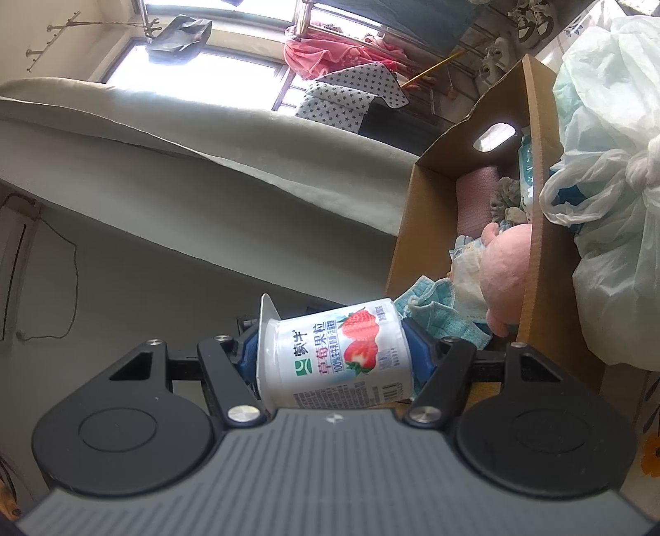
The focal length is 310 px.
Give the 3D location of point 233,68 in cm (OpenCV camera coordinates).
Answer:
(-79.2, -148.8, 202.5)

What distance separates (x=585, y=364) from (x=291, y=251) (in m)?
0.905

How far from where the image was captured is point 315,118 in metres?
1.185

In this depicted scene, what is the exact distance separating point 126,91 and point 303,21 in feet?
3.987

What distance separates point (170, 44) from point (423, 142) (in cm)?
146.8

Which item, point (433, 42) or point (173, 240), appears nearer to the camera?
point (173, 240)

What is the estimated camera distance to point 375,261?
1.022 metres

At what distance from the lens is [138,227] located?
3.147ft

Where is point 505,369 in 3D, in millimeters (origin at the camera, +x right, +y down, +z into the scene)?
(48, 31, 72)

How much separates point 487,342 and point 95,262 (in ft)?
5.994

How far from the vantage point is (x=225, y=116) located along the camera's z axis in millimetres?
925

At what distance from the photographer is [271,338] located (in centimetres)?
11.4

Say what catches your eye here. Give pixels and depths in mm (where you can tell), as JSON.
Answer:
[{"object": "blue cloth", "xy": [437, 305]}, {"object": "strawberry yogurt cup", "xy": [338, 362], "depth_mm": 107}, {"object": "box", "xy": [540, 231]}]

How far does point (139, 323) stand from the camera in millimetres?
1339

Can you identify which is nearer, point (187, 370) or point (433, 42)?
point (187, 370)

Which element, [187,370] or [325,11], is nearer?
[187,370]

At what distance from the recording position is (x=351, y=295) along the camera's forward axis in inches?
39.76

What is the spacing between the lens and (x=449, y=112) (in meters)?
1.537
